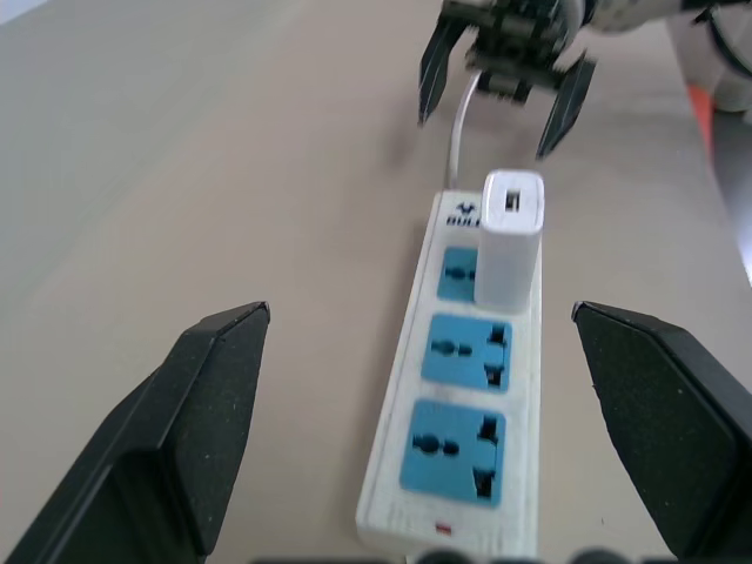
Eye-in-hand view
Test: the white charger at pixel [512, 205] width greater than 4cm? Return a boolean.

false

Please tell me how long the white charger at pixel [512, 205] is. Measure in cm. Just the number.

6.2

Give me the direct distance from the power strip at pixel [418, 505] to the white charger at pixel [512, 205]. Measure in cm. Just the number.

12.1

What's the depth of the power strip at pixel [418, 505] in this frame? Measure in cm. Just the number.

16.1

